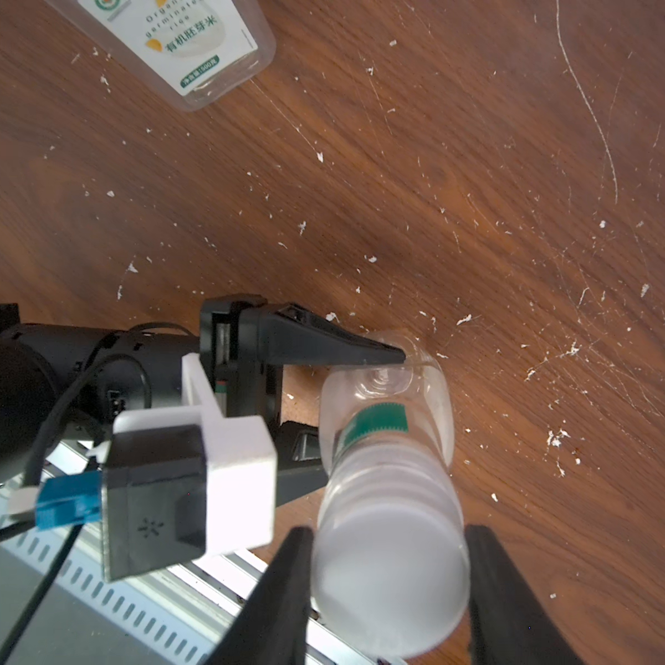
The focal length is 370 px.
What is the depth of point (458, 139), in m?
0.282
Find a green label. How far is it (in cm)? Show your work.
Position in the image: (194, 75)
Edges: (181, 85), (218, 57)
Span in the image = sqrt((218 - 181)^2 + (85 - 57)^2) = 46 px
True span: about 3.0 cm
Distance from the camera = focal length * true span / span in the image = 370 * 3.0 / 46 = 24.1 cm
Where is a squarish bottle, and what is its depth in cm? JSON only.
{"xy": [390, 559], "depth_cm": 8.3}
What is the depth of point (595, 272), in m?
0.292
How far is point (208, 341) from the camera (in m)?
0.172
